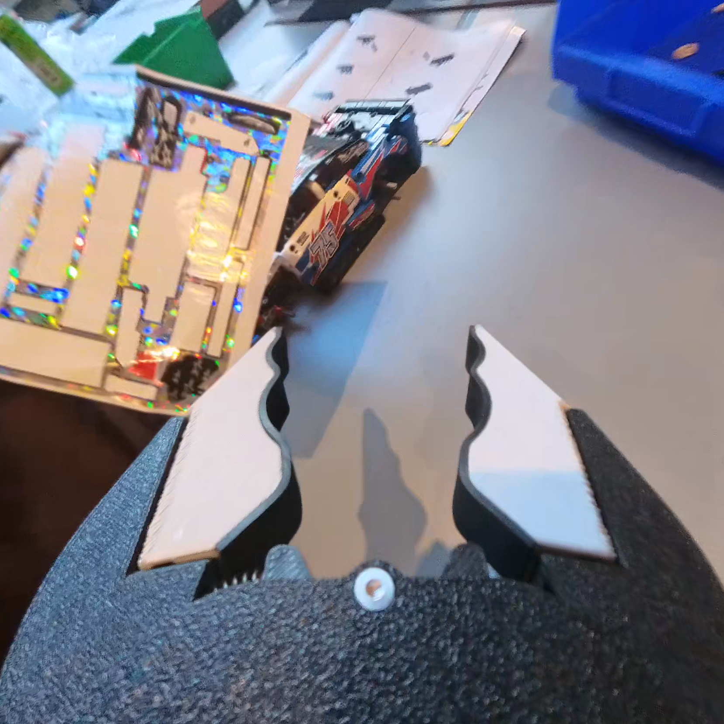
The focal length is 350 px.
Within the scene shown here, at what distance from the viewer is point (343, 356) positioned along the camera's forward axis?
0.288 m

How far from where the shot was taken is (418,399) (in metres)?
0.243

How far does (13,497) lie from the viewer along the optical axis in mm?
267

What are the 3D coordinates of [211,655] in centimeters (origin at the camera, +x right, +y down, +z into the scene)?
(-1.9, 3.7, 4.6)

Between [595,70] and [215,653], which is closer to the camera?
[215,653]

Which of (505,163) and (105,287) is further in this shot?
(505,163)

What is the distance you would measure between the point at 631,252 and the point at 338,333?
0.218 m

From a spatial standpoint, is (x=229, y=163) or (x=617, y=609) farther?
(x=229, y=163)

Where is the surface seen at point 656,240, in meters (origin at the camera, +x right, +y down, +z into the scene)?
(0.194, -0.080, 0.223)

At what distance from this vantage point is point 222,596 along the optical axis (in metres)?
0.051

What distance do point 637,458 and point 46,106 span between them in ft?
4.408

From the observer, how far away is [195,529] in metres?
0.065

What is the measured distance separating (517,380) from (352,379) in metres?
0.180

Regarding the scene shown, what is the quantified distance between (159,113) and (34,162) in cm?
6.7

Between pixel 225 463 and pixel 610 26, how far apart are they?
1.375 feet

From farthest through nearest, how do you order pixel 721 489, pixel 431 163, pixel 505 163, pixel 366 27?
pixel 366 27 → pixel 431 163 → pixel 505 163 → pixel 721 489

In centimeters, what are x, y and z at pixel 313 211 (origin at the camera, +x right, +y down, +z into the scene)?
(-4.1, -13.1, 31.0)

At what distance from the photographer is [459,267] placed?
279mm

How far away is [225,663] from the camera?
0.045 metres

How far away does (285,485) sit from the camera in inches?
2.83

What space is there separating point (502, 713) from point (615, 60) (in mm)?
360

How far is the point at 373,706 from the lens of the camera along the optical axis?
0.134 feet

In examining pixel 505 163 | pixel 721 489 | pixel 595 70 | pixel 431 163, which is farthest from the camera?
pixel 431 163
